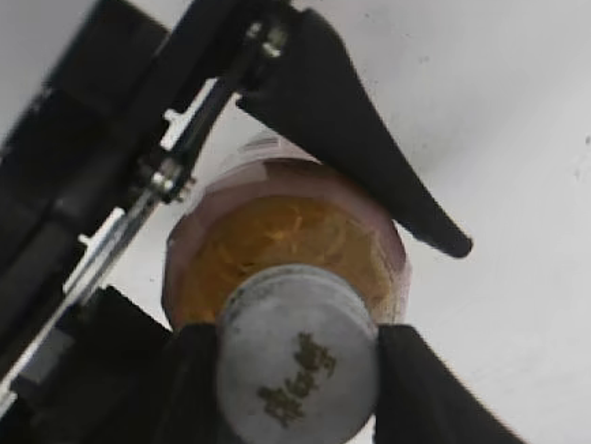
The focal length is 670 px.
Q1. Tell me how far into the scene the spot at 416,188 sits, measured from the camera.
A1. I'd estimate 16.1 centimeters.

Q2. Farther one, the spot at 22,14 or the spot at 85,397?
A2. The spot at 22,14 is the farther one.

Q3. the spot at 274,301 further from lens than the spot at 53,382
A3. No.

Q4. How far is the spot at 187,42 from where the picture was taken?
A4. Its depth is about 12.9 centimeters.

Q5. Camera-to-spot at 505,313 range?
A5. Maybe 33.7 centimeters.

